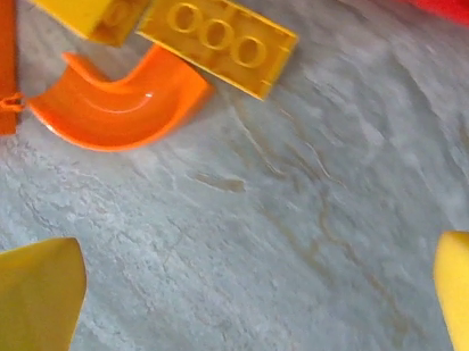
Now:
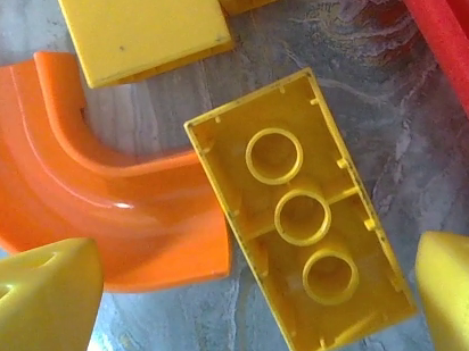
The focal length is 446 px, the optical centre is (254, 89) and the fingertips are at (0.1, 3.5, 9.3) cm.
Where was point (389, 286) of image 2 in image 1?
[278, 35]
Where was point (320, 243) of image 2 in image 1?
[235, 40]
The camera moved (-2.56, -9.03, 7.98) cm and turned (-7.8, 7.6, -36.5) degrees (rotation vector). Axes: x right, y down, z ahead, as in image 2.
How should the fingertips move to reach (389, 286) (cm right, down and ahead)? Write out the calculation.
In image 1: (278, 35)
Lens distortion: small
Corrected for the turn = (278, 35) rotated by (7.8, -7.6, 36.5) degrees = (270, -16)
Disparity in y = -16 − 286 = -302 px
Pixels from centre = -16 − 89 = -105 px
Depth = (focal length × move down − pixels from centre × move ahead) / disparity = (446 × (-9.03) − (-105) × 7.98) / (-302) = (-4027.38 − (-837.9)) / (-302) = -3189.48 / (-302) = 10.6 cm
Right of the camera = (x − centre x) × depth / focal length = (389 − 254) × 10.6 / 446 = 3.2 cm
Down from the camera = (y − centre y) × depth / focal length = (286 − 89) × 10.6 / 446 = 4.7 cm
Offset = (right, down, depth) − fingertips = (3.2, 4.7, 10.6) − (0.1, 3.5, 9.3) = (3.1, 1.2, 1.3) cm
Between the fingers? maybe
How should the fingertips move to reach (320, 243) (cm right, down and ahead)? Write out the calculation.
In image 1: (235, 40)
Lens distortion: small
Corrected for the turn = (235, 40) rotated by (7.8, -7.6, 36.5) degrees = (231, -40)
Disparity in y = -40 − 243 = -283 px
Pixels from centre = -40 − 89 = -129 px
Depth = (focal length × move down − pixels from centre × move ahead) / disparity = (446 × (-9.03) − (-129) × 7.98) / (-283) = (-4027.38 − (-1029.42)) / (-283) = -2997.96 / (-283) = 10.6 cm
Right of the camera = (x − centre x) × depth / focal length = (320 − 254) × 10.6 / 446 = 1.6 cm
Down from the camera = (y − centre y) × depth / focal length = (243 − 89) × 10.6 / 446 = 3.7 cm
Offset = (right, down, depth) − fingertips = (1.6, 3.7, 10.6) − (0.1, 3.5, 9.3) = (1.5, 0.2, 1.3) cm
Between the fingers? maybe
